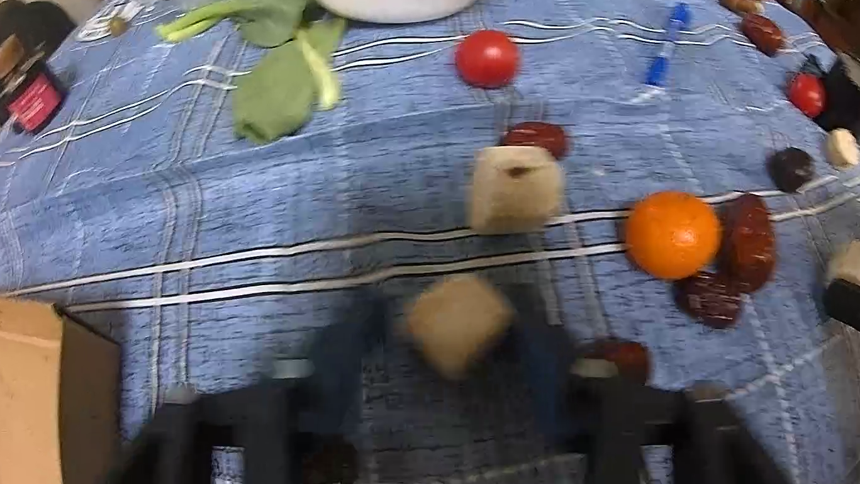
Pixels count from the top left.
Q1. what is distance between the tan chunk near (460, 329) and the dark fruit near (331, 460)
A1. About 6.0cm.

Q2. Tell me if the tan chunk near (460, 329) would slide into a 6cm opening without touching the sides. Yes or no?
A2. Yes

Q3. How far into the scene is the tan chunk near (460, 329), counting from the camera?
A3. The tan chunk near (460, 329) sits about 10.1cm away.

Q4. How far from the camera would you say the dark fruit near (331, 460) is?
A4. The depth is 9.4cm.

